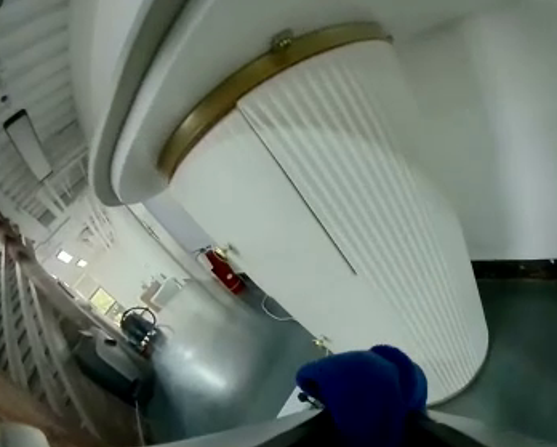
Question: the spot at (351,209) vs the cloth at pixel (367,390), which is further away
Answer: the spot at (351,209)

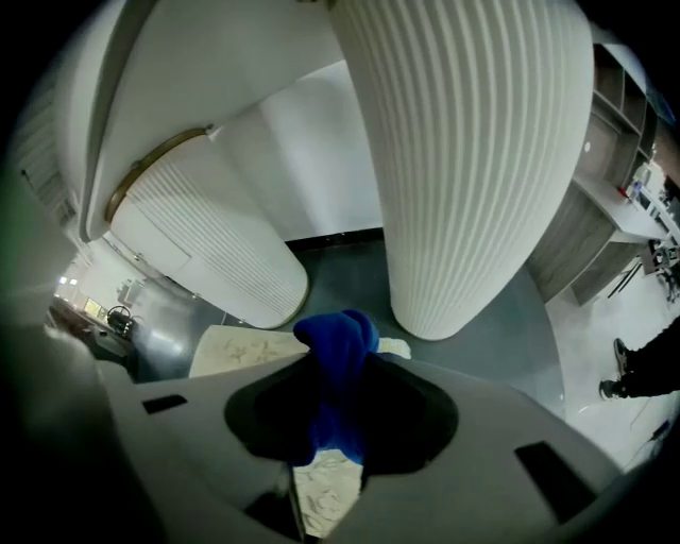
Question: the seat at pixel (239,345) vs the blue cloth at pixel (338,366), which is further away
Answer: the seat

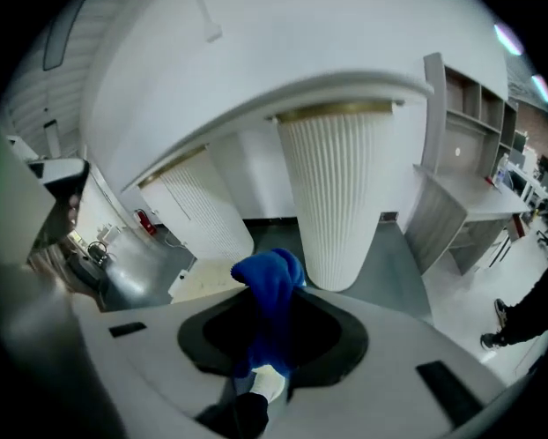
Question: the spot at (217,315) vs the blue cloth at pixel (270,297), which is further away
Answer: the blue cloth at pixel (270,297)

